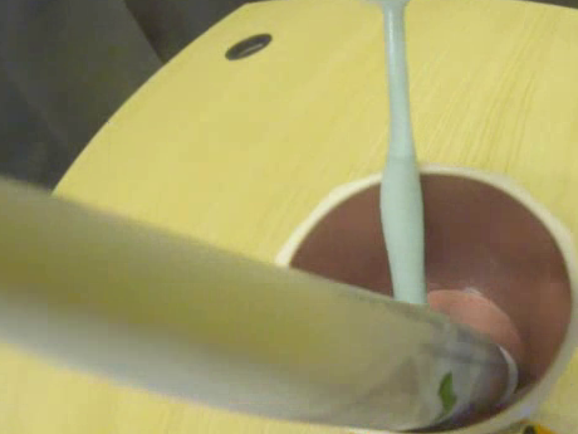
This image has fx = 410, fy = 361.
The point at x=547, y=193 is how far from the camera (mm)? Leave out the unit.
178
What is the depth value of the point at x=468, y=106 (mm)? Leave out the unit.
233
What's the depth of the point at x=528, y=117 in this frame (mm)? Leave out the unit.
211
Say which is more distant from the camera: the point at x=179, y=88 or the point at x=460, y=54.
point at x=179, y=88
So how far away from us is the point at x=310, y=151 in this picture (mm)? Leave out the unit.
260
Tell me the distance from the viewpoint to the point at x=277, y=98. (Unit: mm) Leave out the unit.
309
